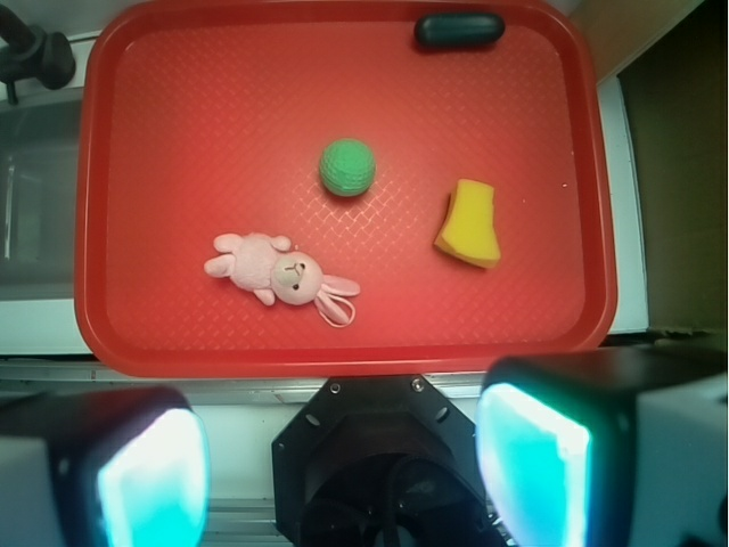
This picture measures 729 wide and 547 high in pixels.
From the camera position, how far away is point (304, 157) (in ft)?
0.963

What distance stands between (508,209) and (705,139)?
0.147m

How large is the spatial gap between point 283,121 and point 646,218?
0.309 m

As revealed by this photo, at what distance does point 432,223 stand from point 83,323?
27.4cm

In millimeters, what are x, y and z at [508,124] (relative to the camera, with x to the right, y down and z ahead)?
(131, -125, 297)

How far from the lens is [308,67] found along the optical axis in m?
0.298

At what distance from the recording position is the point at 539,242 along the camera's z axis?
0.957 ft

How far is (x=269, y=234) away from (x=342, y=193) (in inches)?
2.62

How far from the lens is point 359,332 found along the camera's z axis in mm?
286

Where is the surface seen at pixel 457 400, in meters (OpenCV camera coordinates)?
(0.084, 0.092, 0.282)

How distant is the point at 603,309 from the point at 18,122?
0.507 m

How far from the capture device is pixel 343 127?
295 millimetres

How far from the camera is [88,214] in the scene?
27.8 cm

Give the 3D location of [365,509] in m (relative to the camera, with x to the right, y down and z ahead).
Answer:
(0.010, 0.126, 0.200)

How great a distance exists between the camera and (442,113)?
29.7 centimetres

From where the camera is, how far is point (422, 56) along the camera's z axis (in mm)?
299

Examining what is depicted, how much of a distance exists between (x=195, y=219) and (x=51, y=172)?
0.136m

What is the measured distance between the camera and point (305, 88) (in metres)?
0.297
